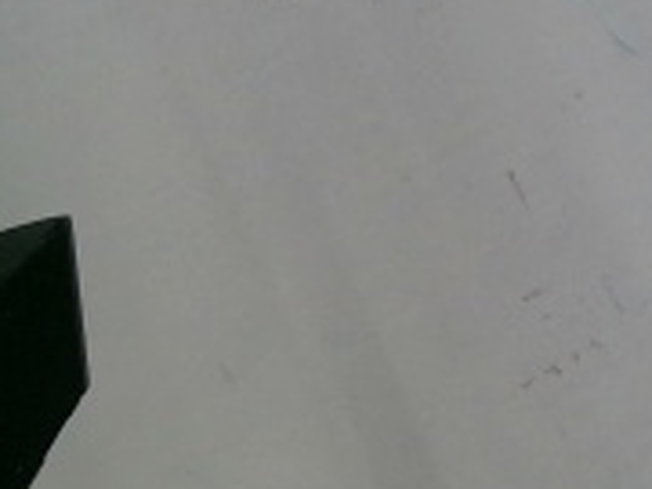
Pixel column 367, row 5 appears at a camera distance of 29.7 cm.
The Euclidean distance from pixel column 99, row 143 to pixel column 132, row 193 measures 2.2 cm.
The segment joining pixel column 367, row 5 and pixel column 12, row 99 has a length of 13.5 cm.
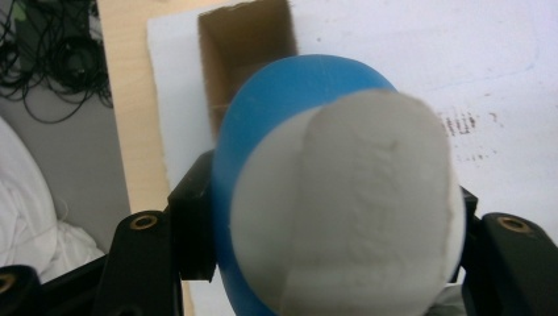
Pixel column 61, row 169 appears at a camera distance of 119.8 cm.
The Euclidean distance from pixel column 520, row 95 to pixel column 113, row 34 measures 66.7 cm.
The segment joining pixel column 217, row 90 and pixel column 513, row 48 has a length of 45.0 cm.
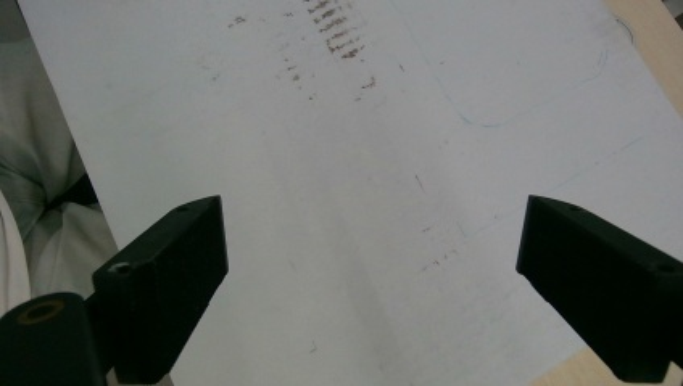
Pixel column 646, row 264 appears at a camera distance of 6.3 cm.
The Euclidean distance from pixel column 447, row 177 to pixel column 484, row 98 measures 8.4 cm.
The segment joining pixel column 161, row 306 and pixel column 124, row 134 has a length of 26.5 cm.
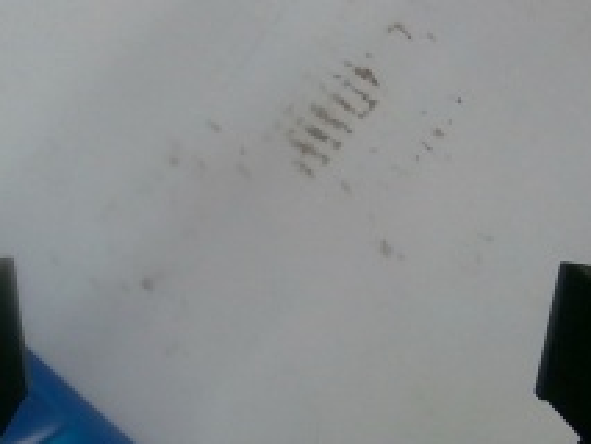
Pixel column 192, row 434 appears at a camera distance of 35.3 cm.
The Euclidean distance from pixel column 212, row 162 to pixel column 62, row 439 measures 17.8 cm.
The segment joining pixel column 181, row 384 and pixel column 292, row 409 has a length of 6.9 cm.
